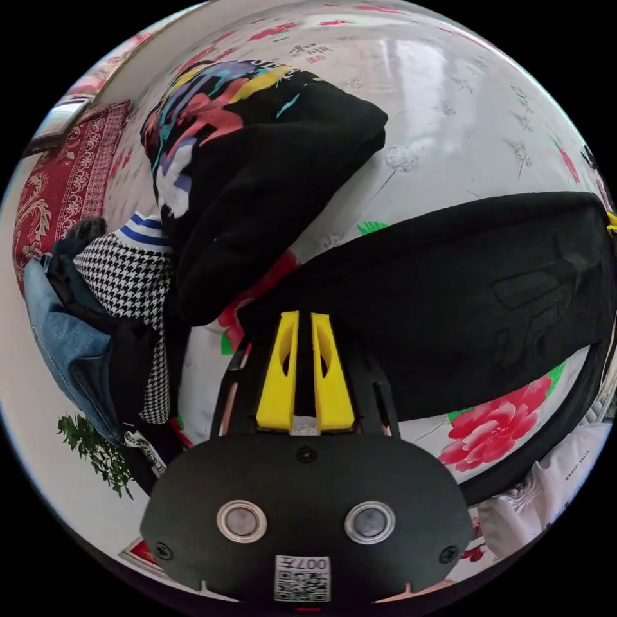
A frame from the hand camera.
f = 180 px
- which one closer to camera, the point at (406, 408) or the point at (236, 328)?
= point at (406, 408)
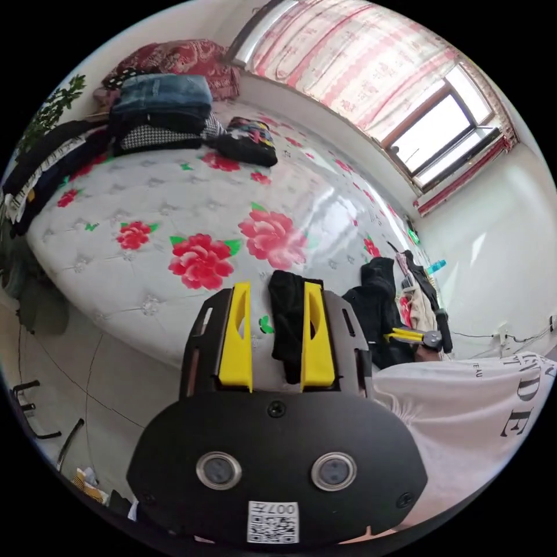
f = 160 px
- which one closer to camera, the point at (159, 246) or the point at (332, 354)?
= point at (332, 354)
